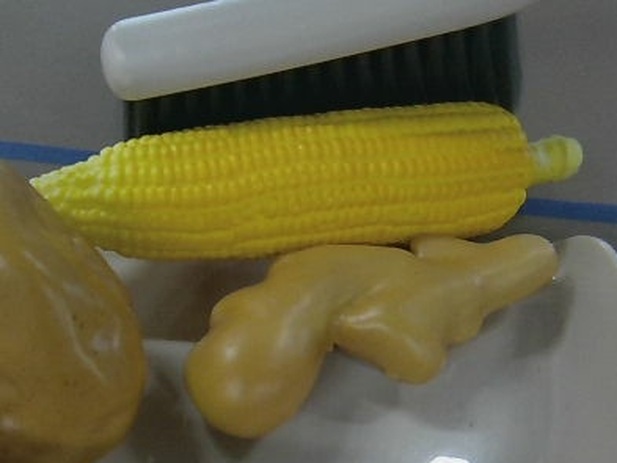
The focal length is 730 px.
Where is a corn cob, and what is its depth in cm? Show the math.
Position in the image: (262, 187)
Edge pixels: (301, 116), (313, 244)
Apparent size = sqrt((313 - 301)^2 + (244 - 116)^2) = 129 px
Real size: about 4.2 cm
Distance from the camera = focal length * real size / apparent size = 730 * 4.2 / 129 = 23.8 cm
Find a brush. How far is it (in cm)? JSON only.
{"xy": [416, 27], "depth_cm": 21.3}
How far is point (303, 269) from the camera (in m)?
0.225
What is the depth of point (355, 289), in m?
0.223
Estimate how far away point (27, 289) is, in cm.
17.5
